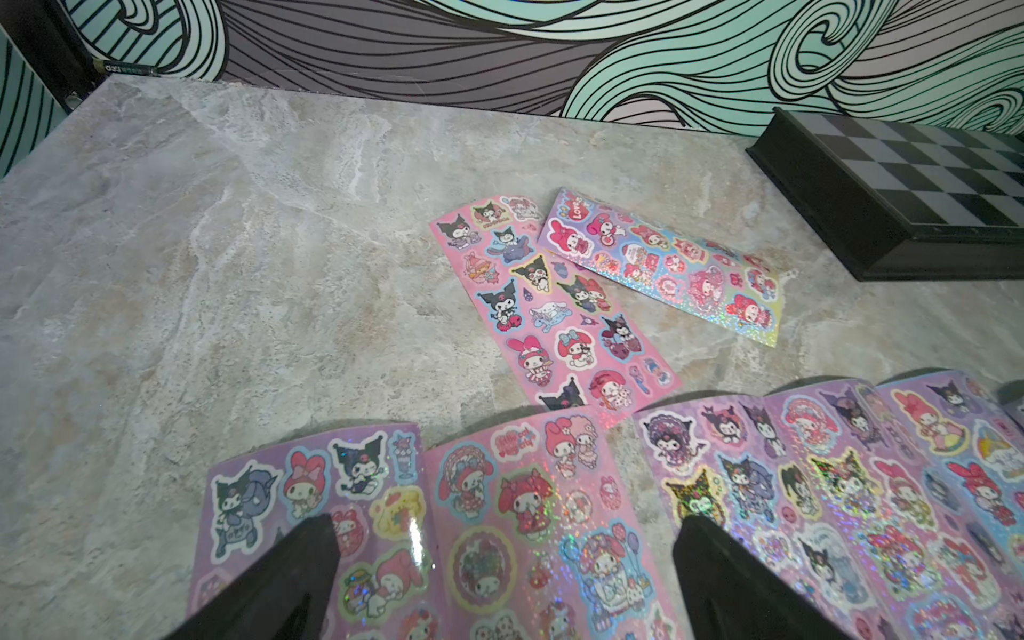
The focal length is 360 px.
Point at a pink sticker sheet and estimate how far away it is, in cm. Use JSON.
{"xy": [545, 561], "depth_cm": 14.8}
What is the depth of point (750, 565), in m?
0.072
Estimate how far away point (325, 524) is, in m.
0.091
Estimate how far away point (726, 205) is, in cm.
32.6
